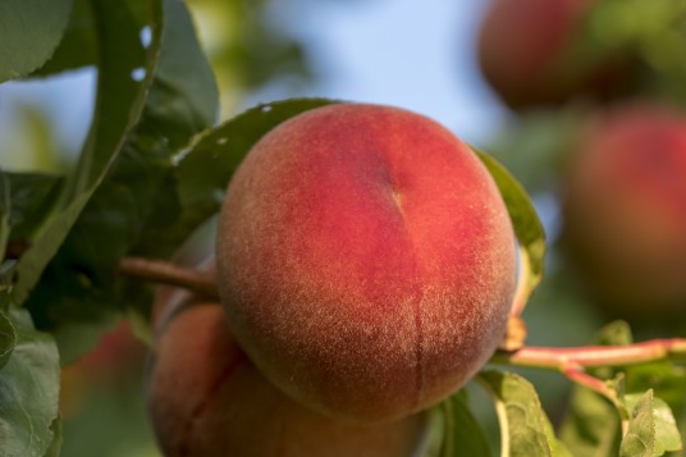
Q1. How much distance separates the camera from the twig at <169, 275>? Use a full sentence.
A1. The twig at <169, 275> sits 44.7 cm from the camera.

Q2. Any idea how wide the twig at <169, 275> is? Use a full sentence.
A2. The twig at <169, 275> is approximately 0.5 cm in width.

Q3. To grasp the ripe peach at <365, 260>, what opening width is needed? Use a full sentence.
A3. The breadth of the ripe peach at <365, 260> is about 7.0 cm.

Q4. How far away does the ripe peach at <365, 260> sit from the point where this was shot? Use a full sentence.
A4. The z-distance from the camera to the ripe peach at <365, 260> is 40.0 cm.

